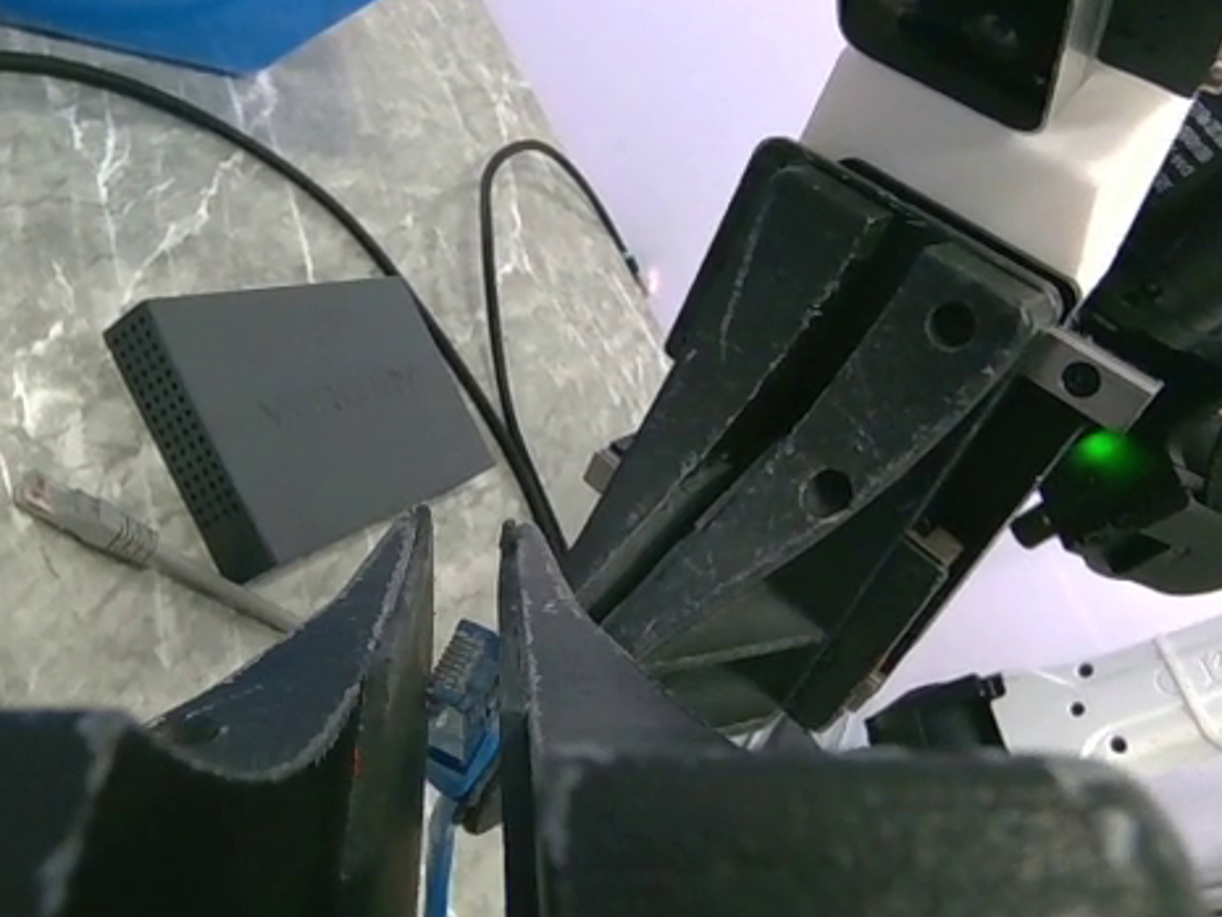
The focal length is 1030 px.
how wide is the small grey vented box near (303, 405), more than 4 centimetres? (Y/N) -> Y
